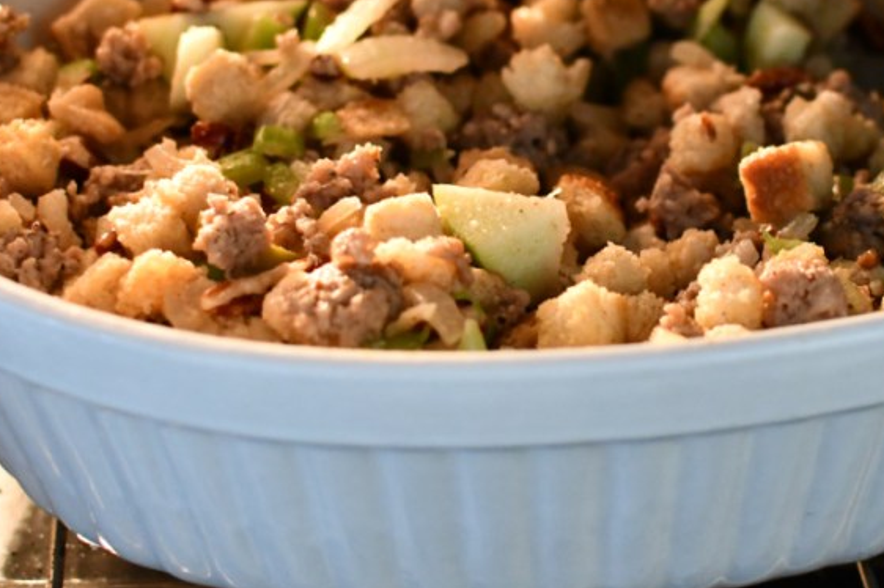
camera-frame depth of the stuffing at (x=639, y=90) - 60 centimetres
